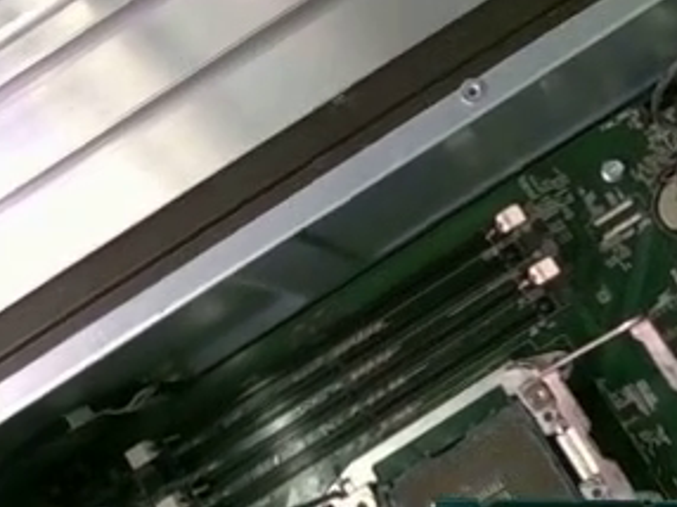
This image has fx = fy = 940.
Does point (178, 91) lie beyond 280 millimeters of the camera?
Yep.
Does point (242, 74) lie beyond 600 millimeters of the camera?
Nope.
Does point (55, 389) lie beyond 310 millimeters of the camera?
Nope.
